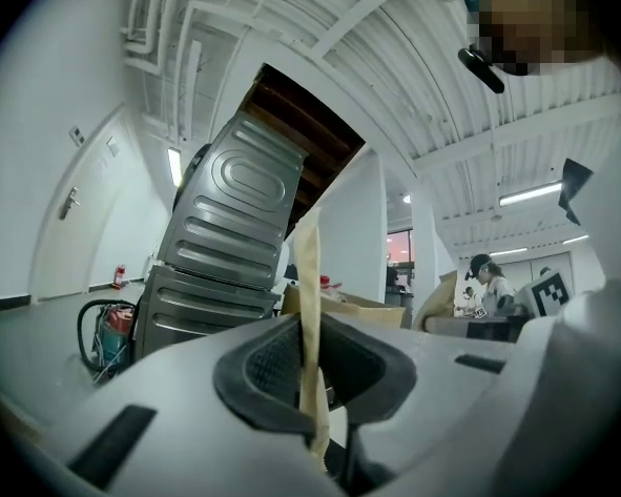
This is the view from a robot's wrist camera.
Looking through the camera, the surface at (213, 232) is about 0.546 m away.
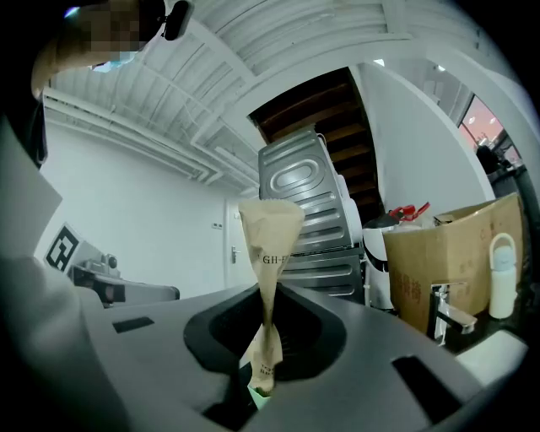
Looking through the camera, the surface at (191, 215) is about 1.770 m away.
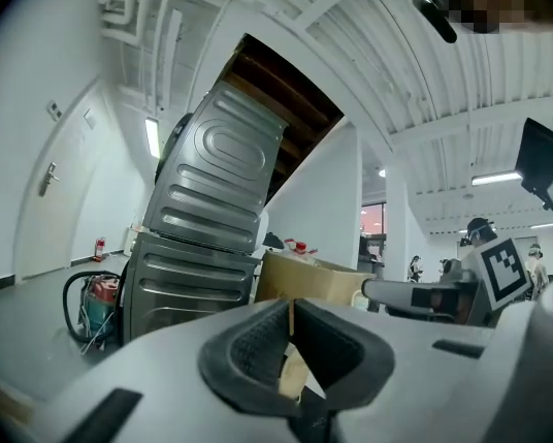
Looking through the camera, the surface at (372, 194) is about 3.866 m away.
